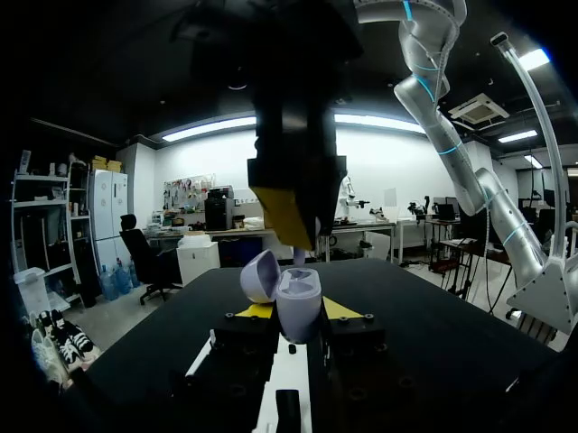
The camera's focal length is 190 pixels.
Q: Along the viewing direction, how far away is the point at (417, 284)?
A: roughly 42.3 cm
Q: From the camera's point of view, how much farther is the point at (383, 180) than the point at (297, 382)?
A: roughly 300.4 cm
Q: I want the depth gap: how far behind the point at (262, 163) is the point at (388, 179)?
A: roughly 310.6 cm
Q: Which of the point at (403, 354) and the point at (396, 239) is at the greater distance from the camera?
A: the point at (396, 239)
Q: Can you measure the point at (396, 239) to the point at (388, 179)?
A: roughly 110.5 cm
